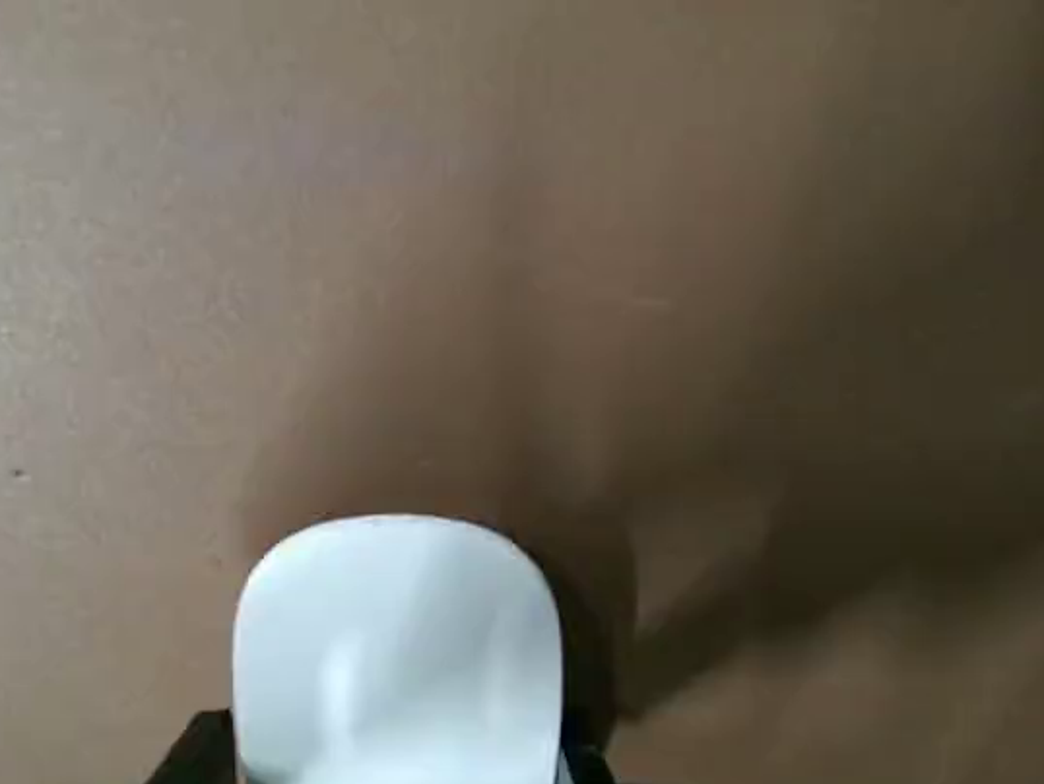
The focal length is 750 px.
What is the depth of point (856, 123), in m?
0.098
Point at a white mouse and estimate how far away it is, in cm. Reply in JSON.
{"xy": [398, 680], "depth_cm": 12.9}
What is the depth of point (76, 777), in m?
0.171
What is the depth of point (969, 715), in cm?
15.9
